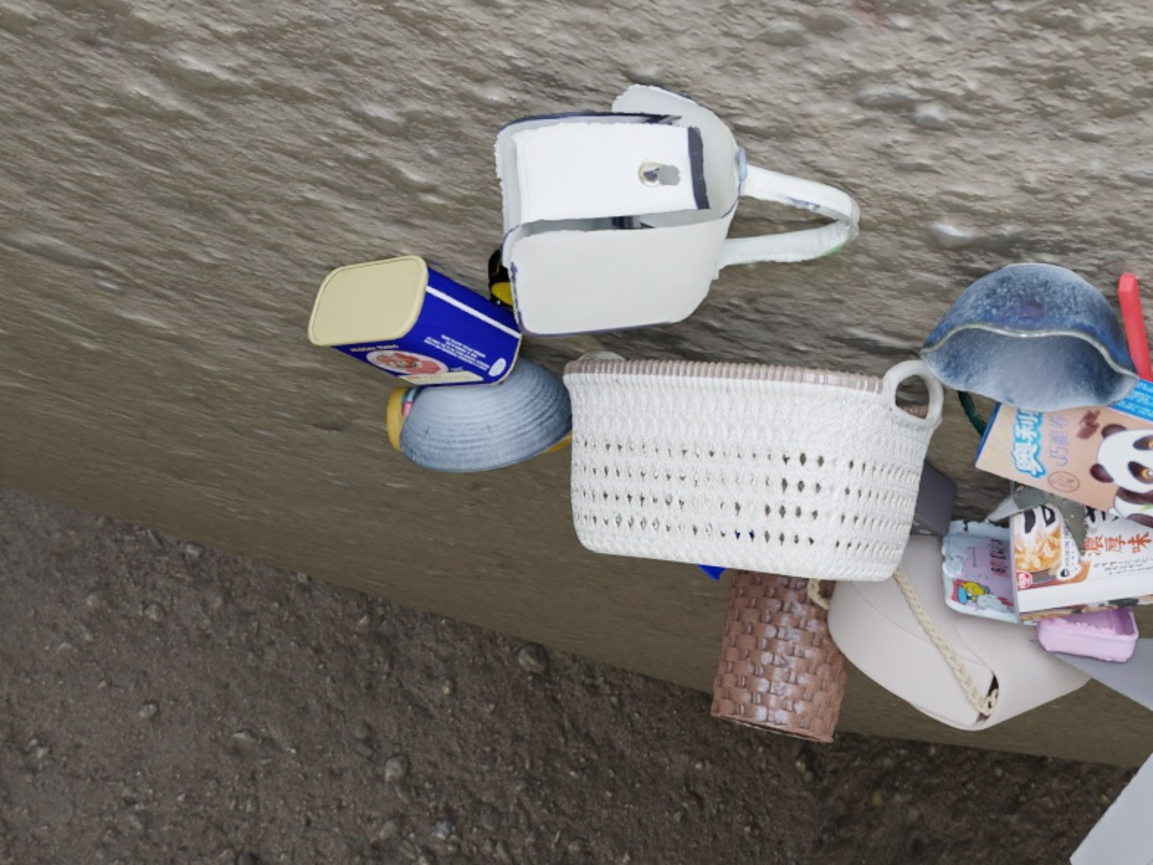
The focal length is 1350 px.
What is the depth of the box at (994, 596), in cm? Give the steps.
Endpoints: (942, 552), (1137, 638)
Real span ~ 17.5 cm
Span in pixels = sqrt((1137 - 942)**2 + (638 - 552)**2) = 213 px
Distance from the camera = focal length * real span / span in pixels = 1350 * 17.5 / 213 = 110.9 cm
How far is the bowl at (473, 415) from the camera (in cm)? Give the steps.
Endpoints: (398, 445), (569, 397)
Real span ~ 13.1 cm
Span in pixels = sqrt((569 - 398)**2 + (445 - 397)**2) = 178 px
Distance from the camera = focal length * real span / span in pixels = 1350 * 13.1 / 178 = 99.4 cm
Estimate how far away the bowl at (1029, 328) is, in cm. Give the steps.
Endpoints: (920, 354), (1129, 354)
Real span ~ 10.8 cm
Span in pixels = 1129 - 920 = 209 px
Distance from the camera = focal length * real span / span in pixels = 1350 * 10.8 / 209 = 69.8 cm
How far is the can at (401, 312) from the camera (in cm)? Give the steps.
Endpoints: (321, 282), (516, 361)
Real span ~ 14.2 cm
Span in pixels = sqrt((516 - 321)**2 + (361 - 282)**2) = 210 px
Distance from the camera = focal length * real span / span in pixels = 1350 * 14.2 / 210 = 91.3 cm
